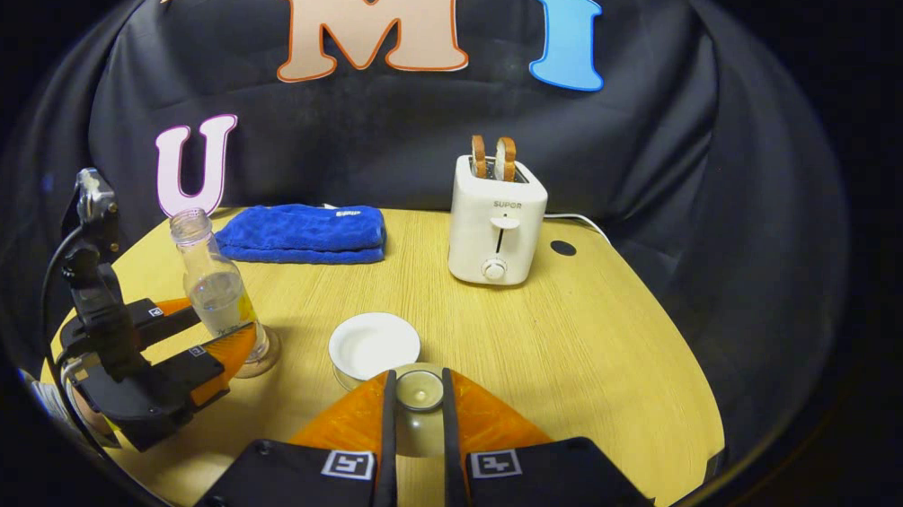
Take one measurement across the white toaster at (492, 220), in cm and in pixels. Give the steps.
Physical size: about 12.4 cm
Endpoints: (451, 217), (540, 225)
Apparent size = sqrt((540 - 451)^2 + (225 - 217)^2) = 89 px
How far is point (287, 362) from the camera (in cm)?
29.2
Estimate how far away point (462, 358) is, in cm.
31.3
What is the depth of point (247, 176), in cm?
61.1
